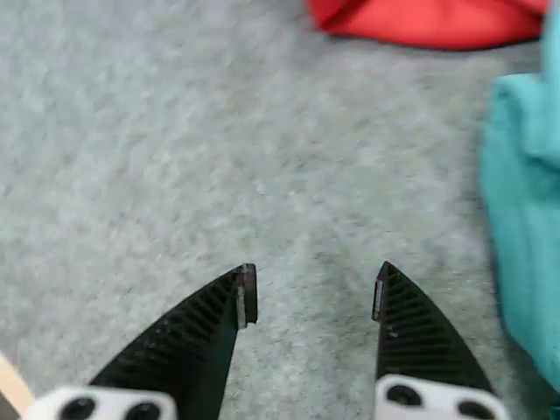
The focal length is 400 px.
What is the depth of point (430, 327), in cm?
9.9
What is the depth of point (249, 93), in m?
0.170
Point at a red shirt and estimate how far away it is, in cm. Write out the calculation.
Position in the image: (428, 22)
Edge pixels: (315, 25), (542, 25)
Apparent span = 542 - 315 = 227 px
Real span ~ 8.7 cm
Depth = focal length * real span / apparent span = 400 * 8.7 / 227 = 15.3 cm
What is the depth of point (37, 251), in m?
0.181
